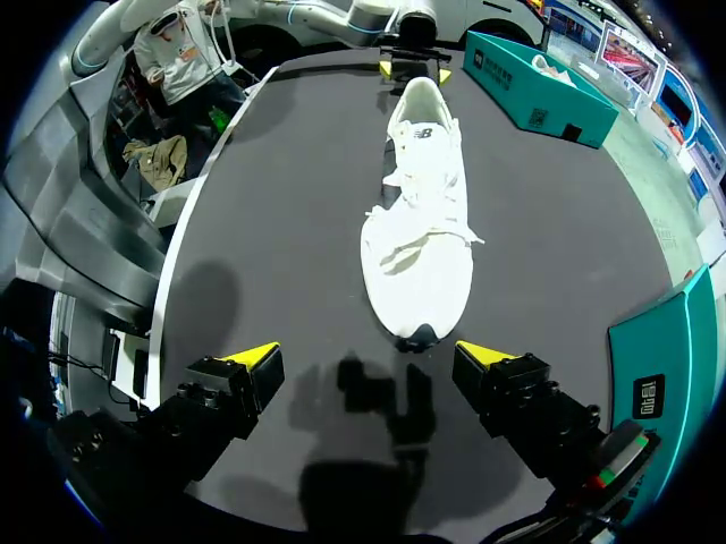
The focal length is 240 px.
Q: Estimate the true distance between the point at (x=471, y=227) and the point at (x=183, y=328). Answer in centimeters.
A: 39.3 centimeters
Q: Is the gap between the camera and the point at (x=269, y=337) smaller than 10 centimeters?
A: no
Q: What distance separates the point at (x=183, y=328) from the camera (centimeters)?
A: 24.1 centimeters
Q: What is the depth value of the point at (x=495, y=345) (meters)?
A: 0.208 meters
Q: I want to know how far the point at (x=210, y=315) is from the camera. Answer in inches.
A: 9.7 inches
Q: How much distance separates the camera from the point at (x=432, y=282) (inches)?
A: 6.6 inches
